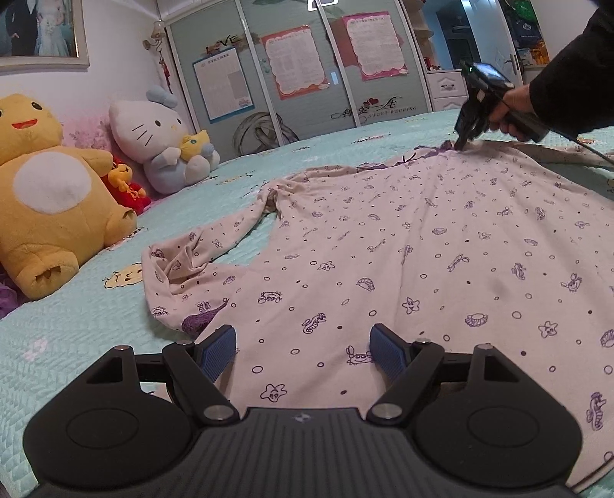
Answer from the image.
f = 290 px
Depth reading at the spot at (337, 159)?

The z-distance from the camera to the spot at (337, 159) is 67.3 cm.

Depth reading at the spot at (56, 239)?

The z-distance from the camera to the spot at (56, 239) is 45.3 cm.

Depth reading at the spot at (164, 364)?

The z-distance from the camera to the spot at (164, 364) is 8.7 cm.

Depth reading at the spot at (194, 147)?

The z-distance from the camera to the spot at (194, 147) is 119.2 cm.

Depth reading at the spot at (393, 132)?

The z-distance from the camera to the spot at (393, 132) is 91.1 cm.

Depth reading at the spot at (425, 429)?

The z-distance from the camera to the spot at (425, 429) is 5.1 cm.

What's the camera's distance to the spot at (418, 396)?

The z-distance from the camera to the spot at (418, 396) is 6.6 cm.

